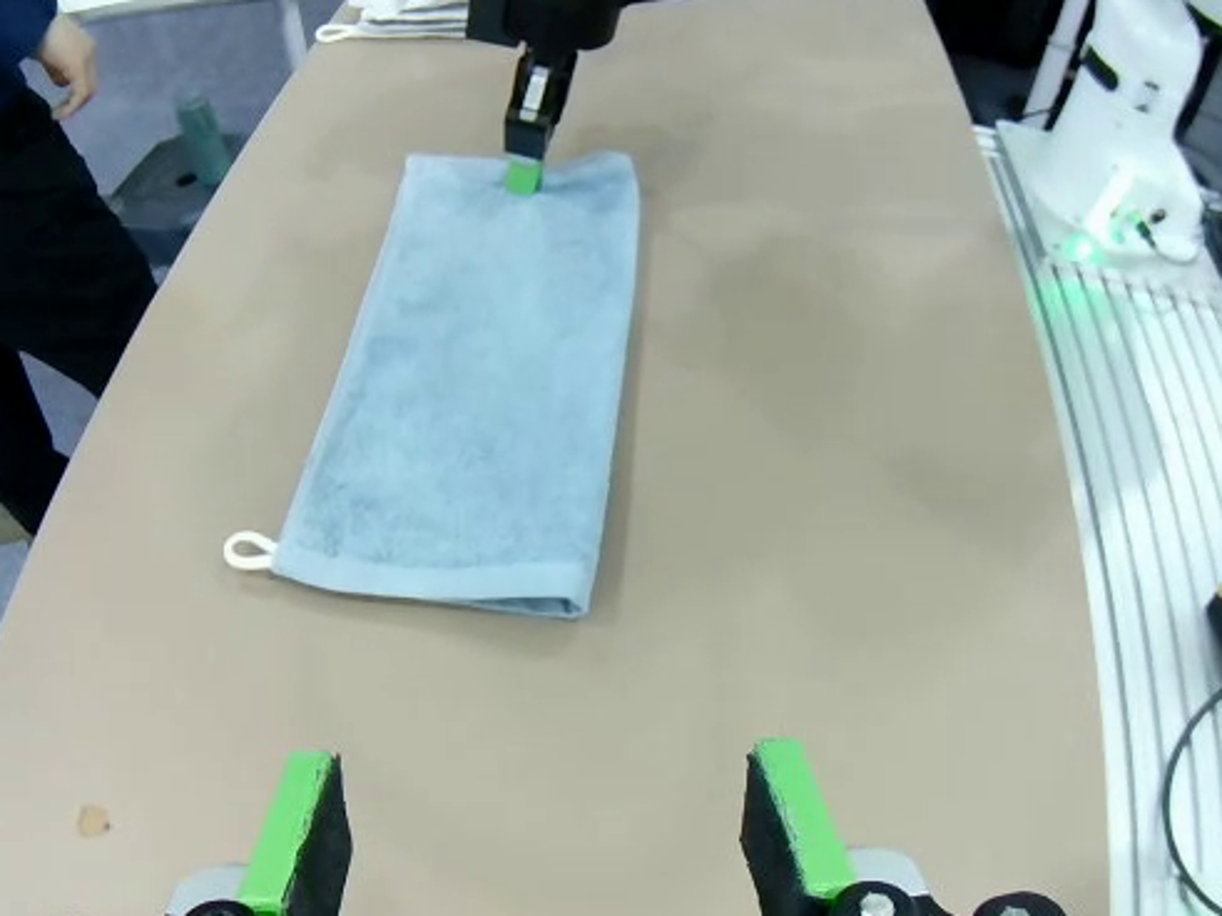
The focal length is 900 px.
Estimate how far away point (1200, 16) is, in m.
0.556
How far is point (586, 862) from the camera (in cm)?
38.0
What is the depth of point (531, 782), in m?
0.399
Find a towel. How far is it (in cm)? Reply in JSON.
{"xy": [456, 471], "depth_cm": 48.4}
